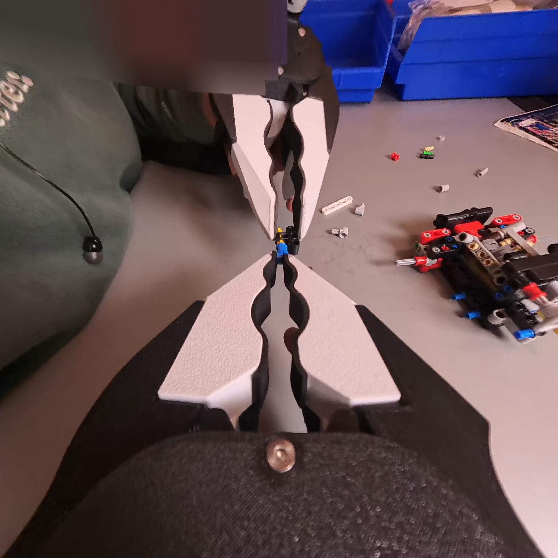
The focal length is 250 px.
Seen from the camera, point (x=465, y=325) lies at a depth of 18.0 centimetres.
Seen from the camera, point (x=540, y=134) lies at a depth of 33.1 centimetres.
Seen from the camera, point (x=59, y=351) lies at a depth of 18.9 centimetres.
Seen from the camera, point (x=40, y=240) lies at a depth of 17.6 centimetres.
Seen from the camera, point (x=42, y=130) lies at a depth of 18.9 centimetres.
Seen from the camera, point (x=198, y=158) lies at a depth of 32.2 centimetres.
